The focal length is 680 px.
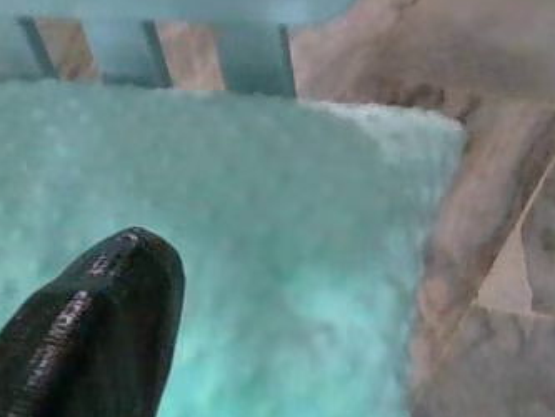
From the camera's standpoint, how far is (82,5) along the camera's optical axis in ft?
1.48

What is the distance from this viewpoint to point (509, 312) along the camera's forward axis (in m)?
0.80

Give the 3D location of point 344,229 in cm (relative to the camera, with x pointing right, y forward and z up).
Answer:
(3.5, 34.5, -1.1)

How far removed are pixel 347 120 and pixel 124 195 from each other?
0.13m

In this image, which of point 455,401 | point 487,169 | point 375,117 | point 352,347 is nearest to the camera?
point 352,347

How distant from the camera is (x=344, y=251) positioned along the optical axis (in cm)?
33.9

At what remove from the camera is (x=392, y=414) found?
12.02 inches

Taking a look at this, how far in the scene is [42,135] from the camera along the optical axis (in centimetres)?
41.1

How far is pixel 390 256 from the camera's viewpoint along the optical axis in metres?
0.34

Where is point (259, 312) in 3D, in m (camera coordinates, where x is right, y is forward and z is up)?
(-0.008, 0.324, -0.050)

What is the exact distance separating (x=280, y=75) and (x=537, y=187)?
560 mm

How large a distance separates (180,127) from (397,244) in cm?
14.5

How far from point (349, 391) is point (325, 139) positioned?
0.476 ft

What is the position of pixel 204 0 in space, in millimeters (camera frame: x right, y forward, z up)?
(-43, 419, 125)

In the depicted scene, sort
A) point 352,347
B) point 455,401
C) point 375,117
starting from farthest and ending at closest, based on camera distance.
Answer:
point 455,401, point 375,117, point 352,347

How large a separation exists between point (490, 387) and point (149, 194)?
54.3 centimetres

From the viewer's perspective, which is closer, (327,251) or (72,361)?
(72,361)

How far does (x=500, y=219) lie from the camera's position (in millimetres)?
869

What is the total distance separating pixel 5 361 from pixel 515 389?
76.9cm

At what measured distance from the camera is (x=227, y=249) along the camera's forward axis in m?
0.34

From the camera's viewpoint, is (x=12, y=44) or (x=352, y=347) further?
(x=12, y=44)

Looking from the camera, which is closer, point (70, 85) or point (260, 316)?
point (260, 316)

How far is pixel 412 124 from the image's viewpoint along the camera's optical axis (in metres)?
0.41
